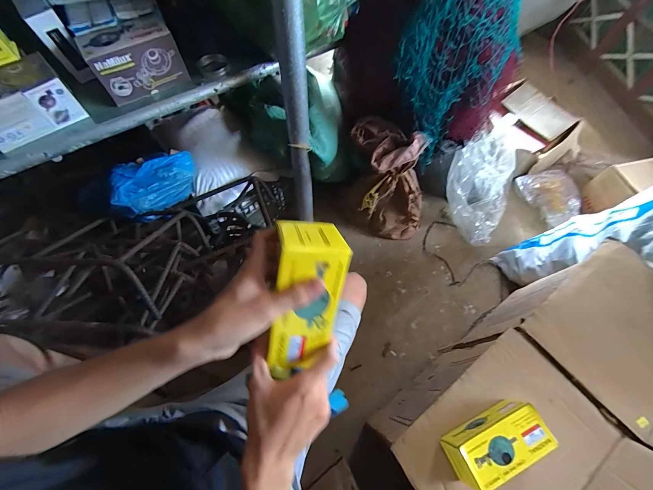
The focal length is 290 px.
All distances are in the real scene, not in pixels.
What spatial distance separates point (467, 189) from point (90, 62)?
3.982 feet

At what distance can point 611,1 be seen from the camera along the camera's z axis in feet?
5.170

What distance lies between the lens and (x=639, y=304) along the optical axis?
660mm

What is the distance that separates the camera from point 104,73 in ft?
1.923

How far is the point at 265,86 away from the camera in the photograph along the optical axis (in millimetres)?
930

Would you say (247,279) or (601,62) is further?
(601,62)

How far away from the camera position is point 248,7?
612mm

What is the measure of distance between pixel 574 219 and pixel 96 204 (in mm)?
1752

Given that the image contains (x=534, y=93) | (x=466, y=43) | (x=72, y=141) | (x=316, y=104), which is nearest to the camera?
(x=72, y=141)

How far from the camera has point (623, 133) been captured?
159.9cm

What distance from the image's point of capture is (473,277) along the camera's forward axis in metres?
1.168

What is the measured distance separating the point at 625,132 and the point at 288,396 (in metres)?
2.236

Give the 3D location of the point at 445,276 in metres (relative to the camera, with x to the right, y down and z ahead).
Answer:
(0.476, 0.125, 1.172)

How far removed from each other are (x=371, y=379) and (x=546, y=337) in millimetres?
567

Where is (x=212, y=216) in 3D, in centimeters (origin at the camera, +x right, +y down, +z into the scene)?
(-35.3, -8.8, 91.1)

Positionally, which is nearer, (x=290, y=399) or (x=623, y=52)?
(x=290, y=399)

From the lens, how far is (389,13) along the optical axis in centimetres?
73.3

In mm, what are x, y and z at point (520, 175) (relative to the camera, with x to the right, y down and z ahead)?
(868, -312, 1310)

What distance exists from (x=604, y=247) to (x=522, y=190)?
667mm

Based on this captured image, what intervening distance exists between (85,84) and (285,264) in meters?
0.735

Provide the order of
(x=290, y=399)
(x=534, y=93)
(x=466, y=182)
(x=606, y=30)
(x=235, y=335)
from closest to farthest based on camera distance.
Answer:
(x=235, y=335)
(x=290, y=399)
(x=466, y=182)
(x=534, y=93)
(x=606, y=30)

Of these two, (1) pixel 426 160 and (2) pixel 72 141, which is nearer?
(2) pixel 72 141

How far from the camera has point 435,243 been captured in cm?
123.7
